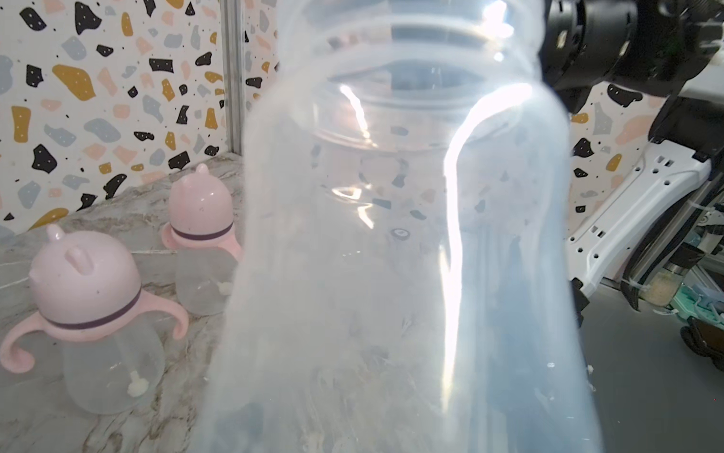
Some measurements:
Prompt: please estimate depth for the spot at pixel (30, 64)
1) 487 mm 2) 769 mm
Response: 1) 487 mm

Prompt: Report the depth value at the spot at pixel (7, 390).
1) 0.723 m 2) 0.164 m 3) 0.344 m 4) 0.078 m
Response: 3) 0.344 m

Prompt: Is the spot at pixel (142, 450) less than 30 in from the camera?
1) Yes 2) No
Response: 1) Yes

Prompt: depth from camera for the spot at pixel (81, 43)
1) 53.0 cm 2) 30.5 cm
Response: 1) 53.0 cm

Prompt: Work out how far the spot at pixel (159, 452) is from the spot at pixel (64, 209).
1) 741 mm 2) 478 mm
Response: 2) 478 mm

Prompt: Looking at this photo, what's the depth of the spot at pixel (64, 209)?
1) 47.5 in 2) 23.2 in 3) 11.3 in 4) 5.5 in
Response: 2) 23.2 in

